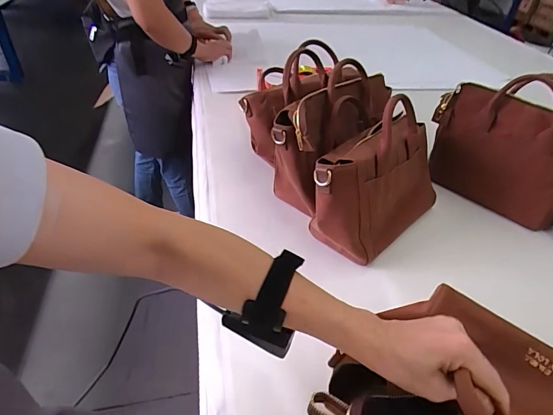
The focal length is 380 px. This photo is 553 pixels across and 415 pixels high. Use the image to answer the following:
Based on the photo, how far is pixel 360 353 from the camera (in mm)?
308

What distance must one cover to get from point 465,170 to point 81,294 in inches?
32.78

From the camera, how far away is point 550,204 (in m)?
0.672

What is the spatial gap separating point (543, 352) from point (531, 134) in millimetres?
424

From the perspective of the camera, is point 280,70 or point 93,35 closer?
point 280,70

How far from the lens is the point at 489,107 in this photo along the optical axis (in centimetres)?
68.2

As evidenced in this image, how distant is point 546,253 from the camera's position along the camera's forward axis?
0.652 m

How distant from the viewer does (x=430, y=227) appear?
672mm

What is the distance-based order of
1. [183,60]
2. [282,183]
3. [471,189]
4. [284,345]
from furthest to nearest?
1. [183,60]
2. [471,189]
3. [282,183]
4. [284,345]

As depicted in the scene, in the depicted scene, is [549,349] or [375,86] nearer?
[549,349]

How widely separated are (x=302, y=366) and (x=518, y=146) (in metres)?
0.551

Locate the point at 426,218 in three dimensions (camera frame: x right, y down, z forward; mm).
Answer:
(279, 21, 687)

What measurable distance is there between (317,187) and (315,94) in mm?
192

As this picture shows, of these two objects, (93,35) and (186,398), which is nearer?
(186,398)

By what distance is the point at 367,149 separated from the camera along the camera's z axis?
577 millimetres

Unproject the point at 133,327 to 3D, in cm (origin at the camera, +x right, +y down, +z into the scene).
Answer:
(-21.2, 17.8, 56.6)

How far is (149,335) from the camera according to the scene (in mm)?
573

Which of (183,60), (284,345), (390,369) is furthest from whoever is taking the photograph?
(183,60)

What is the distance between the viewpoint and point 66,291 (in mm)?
797

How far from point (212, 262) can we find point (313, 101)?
16.44 inches

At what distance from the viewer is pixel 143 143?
1.364m

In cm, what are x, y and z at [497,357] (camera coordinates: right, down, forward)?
(22.7, 15.5, 37.8)

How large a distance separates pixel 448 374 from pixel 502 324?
0.143 meters
